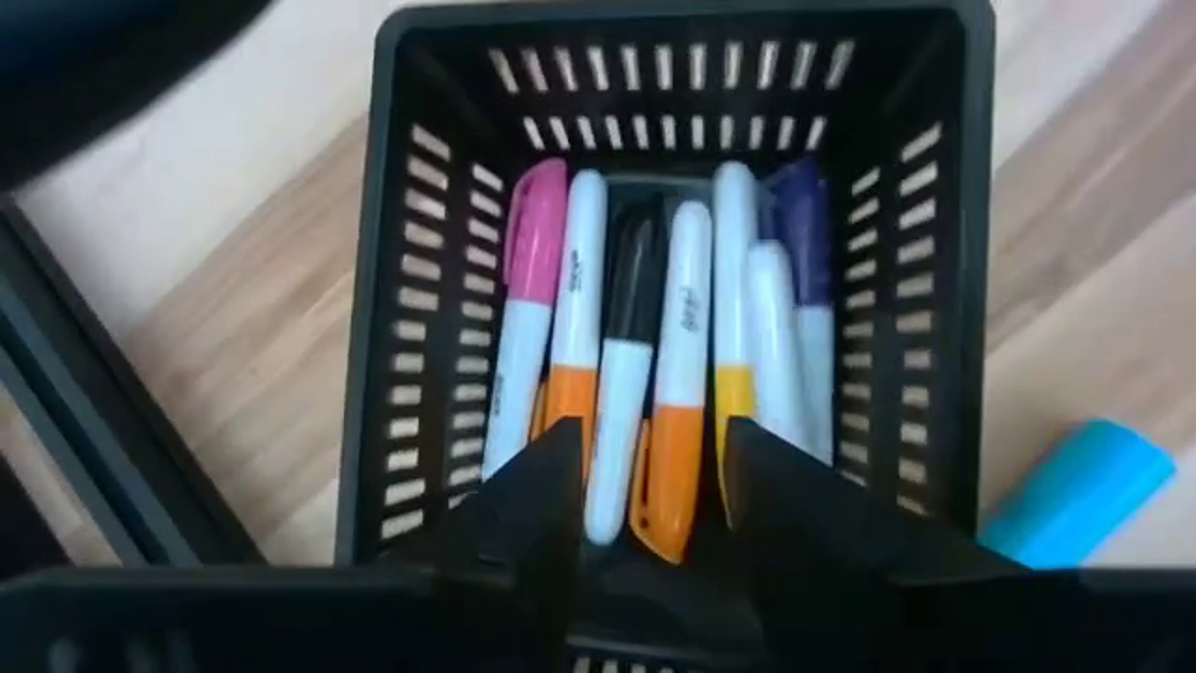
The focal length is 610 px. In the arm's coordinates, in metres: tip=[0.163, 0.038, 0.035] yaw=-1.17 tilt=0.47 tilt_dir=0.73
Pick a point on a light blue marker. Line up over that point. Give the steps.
Light blue marker: pixel (1075, 490)
Going straight down, the gripper lands at: (669, 437)
Offset right in the image ≈ 0.089 m
Offset up in the image ≈ -0.011 m
Image right, in the arm's axes = (cos(yaw), sin(yaw)) = (cos(-1.17), sin(-1.17)) = (0.390, -0.921)
Image up, in the arm's axes = (-sin(yaw), cos(yaw)) = (0.921, 0.390)
Move = offset right × image right + offset up × image up = 0.089 × (0.390, -0.921) + (-0.011) × (0.921, 0.390) = (0.025, -0.086) m
New position = tip + move = (0.163, 0.038) + (0.025, -0.086) = (0.188, -0.048) m
Distance to move = √(0.025² + (-0.086)²) = 0.090 m
Lined up already (within 0.02 m)? 0.090 ≥ 0.02, so no
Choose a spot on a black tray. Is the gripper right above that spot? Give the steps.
Black tray: pixel (944, 337)
Going straight down, the gripper lands at: (669, 437)
Offset right in the image ≈ 0.052 m
Offset up in the image ≈ 0.019 m
Image right, in the arm's axes = (cos(yaw), sin(yaw)) = (cos(-1.17), sin(-1.17)) = (0.390, -0.921)
Image up, in the arm's axes = (-sin(yaw), cos(yaw)) = (0.921, 0.390)
Move = offset right × image right + offset up × image up = 0.052 × (0.390, -0.921) + 0.019 × (0.921, 0.390) = (0.038, -0.040) m
New position = tip + move = (0.163, 0.038) + (0.038, -0.040) = (0.201, -0.002) m
Distance to move = √(0.038² + (-0.040)²) = 0.055 m
Lined up (within 0.02 m)? 0.055 ≥ 0.02, so no
